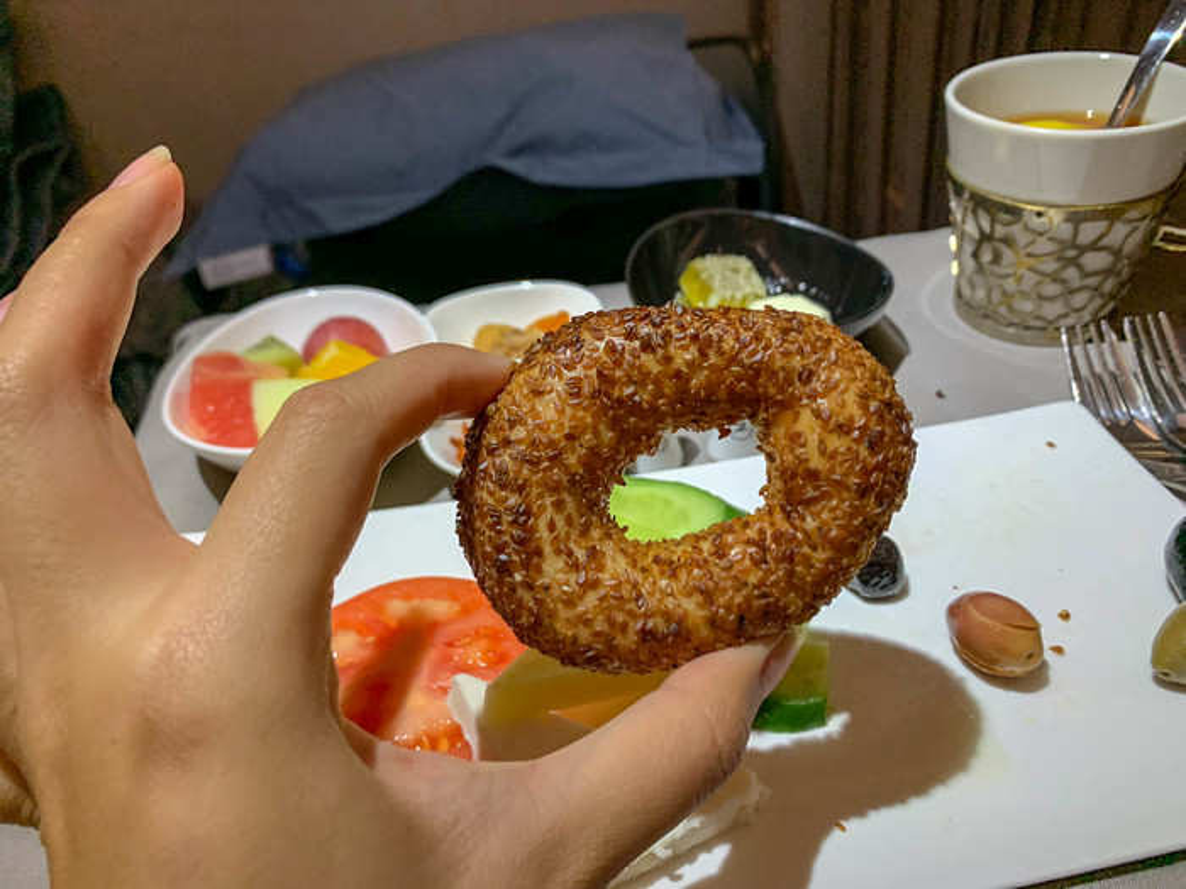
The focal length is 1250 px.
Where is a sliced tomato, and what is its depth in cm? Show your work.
Location: (415, 657)
Edge pixels: (354, 722), (480, 590)
Apparent size = sqrt((480 - 354)^2 + (722 - 590)^2) = 182 px
Actual size ≈ 4.4 cm
Distance = focal length * actual size / apparent size = 1250 * 4.4 / 182 = 30.2 cm
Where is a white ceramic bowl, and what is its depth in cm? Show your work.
Location: (293, 331)
Edge pixels: (161, 405), (399, 297)
Apparent size = sqrt((399 - 161)^2 + (405 - 297)^2) = 261 px
Actual size ≈ 9.2 cm
Distance = focal length * actual size / apparent size = 1250 * 9.2 / 261 = 44.1 cm
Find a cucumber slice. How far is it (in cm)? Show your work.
Location: (666, 508)
Edge pixels: (610, 507), (744, 513)
Apparent size = sqrt((744 - 610)^2 + (513 - 507)^2) = 134 px
Actual size ≈ 3.4 cm
Distance = focal length * actual size / apparent size = 1250 * 3.4 / 134 = 31.7 cm
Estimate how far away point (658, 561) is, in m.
0.254
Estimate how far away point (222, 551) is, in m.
0.205
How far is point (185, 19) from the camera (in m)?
0.625
